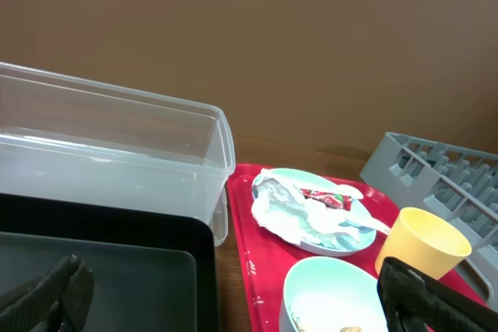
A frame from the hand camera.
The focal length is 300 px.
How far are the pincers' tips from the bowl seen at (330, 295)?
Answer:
24.6 centimeters
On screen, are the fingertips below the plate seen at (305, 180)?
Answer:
yes
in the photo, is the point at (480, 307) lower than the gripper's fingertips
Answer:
yes
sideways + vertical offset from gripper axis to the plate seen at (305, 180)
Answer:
11.8 centimeters right / 17.2 centimeters down
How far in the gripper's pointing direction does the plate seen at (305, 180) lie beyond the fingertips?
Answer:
37.6 centimeters
